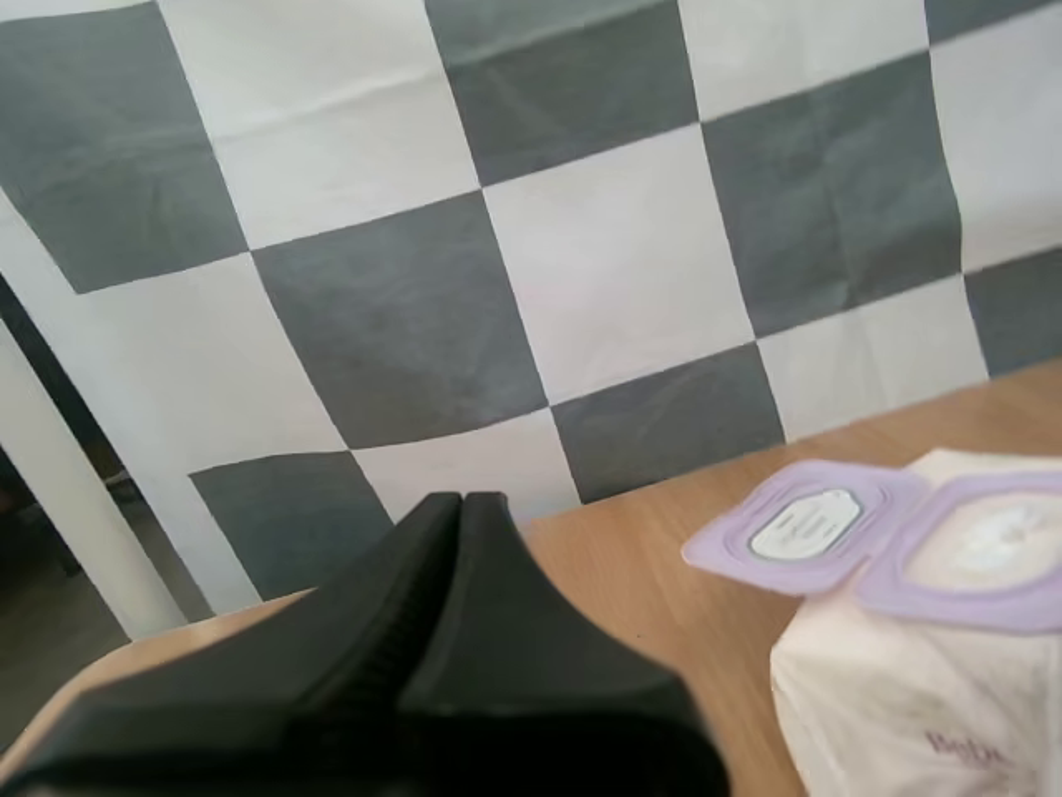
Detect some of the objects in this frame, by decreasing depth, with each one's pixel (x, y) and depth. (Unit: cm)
- white metal pole: [35, 437]; 44.6 cm
- checkered cloth: [316, 269]; 42.3 cm
- white wet wipes pack: [935, 669]; 19.0 cm

